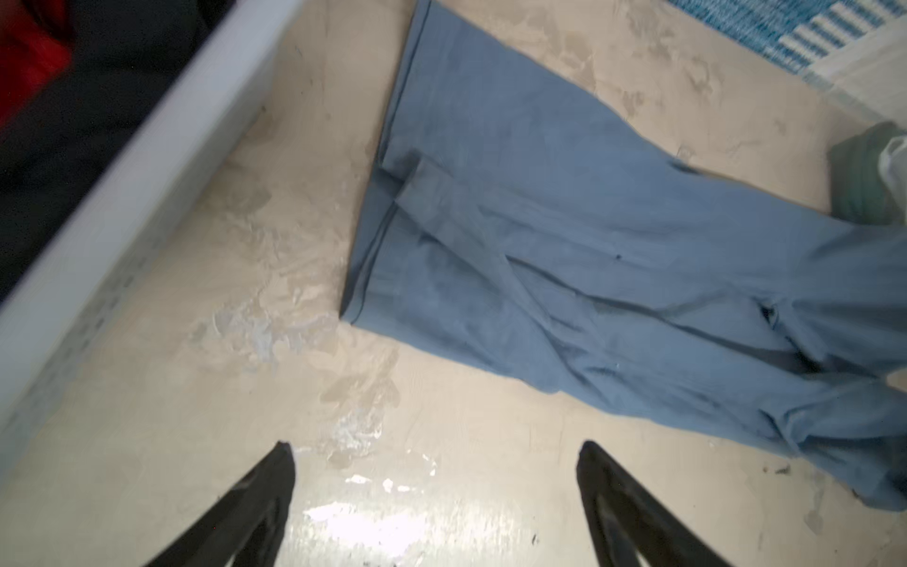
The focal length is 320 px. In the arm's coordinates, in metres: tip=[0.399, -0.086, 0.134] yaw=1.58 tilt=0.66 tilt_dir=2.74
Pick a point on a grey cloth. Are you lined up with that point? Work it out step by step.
Grey cloth: at (621, 280)
Spot straight below the gripper: (381, 383)
Gap right in the picture ~ 0.204 m
Gap up in the picture ~ 0.069 m
Picture right, in the arm's axes = (cos(yaw), sin(yaw)) = (cos(1.58), sin(1.58)) = (-0.009, 1.000)
Picture up, in the arm's axes = (-sin(yaw), cos(yaw)) = (-1.000, -0.009)
Move = gap right * picture right + gap up * picture up = 0.204 * (-0.009, 1.000) + 0.069 * (-1.000, -0.009) = (-0.071, 0.203) m
Goal = tip + move = (0.399, -0.086) + (-0.071, 0.203) = (0.328, 0.117) m
Length of the move = sqrt((-0.071)**2 + 0.203**2) = 0.215 m
Lined up (within 0.02 m)? 0.215 >= 0.02, so no
